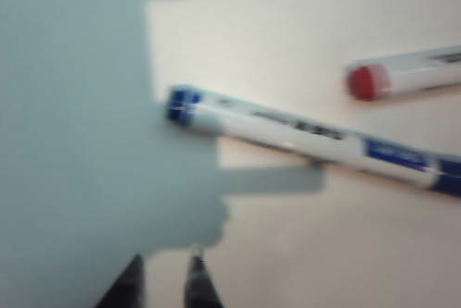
<question>how far do I still have to push forward to be even with the blue marker at x=321, y=144
[millimeters] No need to be exact.</question>
<answer>Approximately 74 mm</answer>
<question>Align with the blue marker at x=321, y=144: left or right?</question>
<answer>Right</answer>
